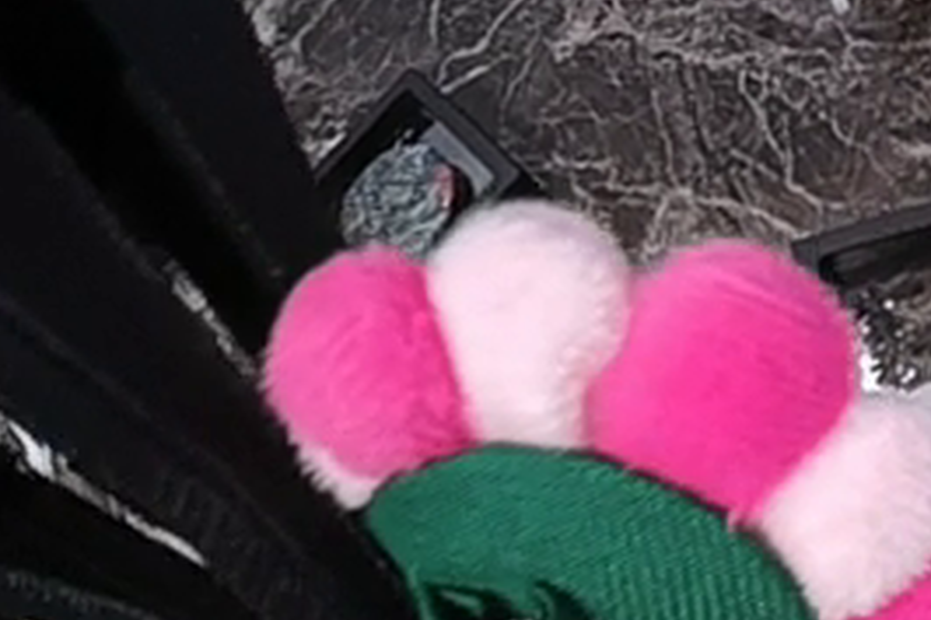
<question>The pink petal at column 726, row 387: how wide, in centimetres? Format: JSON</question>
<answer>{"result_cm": 1.5}</answer>
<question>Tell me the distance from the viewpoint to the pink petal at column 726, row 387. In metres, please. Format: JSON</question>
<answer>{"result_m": 0.077}</answer>
